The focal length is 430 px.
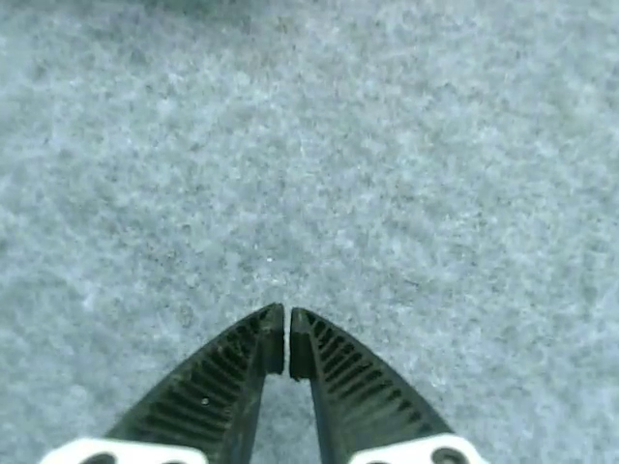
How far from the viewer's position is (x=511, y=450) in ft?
0.434

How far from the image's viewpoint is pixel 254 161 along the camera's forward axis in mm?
145

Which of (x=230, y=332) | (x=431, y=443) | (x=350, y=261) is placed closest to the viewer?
(x=431, y=443)

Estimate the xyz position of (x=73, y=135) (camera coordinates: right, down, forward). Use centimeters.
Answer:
(-8.1, -3.2, 14.5)

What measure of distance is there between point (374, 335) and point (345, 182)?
5.0 centimetres

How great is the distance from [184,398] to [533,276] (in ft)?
0.367

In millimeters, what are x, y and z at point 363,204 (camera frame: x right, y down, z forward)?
(14, -9, 143)

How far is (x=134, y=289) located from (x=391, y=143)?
95mm

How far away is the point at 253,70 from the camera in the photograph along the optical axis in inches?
5.92

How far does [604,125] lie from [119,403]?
0.182m

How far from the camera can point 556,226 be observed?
144 millimetres

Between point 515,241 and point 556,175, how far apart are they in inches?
1.07

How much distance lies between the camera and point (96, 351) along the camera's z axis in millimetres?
133

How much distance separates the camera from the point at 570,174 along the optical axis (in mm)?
147

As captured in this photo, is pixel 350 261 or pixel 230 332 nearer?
pixel 230 332

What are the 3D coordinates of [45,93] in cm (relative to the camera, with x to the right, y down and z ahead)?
(-9.2, -4.7, 14.7)

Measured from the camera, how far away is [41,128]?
0.475 ft

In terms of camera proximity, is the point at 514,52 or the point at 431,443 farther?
the point at 514,52

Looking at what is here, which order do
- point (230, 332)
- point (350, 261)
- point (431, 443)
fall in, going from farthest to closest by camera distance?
point (350, 261)
point (230, 332)
point (431, 443)

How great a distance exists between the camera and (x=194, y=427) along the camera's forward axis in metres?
0.080

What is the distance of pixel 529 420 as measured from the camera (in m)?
0.134

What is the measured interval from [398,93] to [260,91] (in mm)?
47

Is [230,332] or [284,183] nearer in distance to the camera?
[230,332]
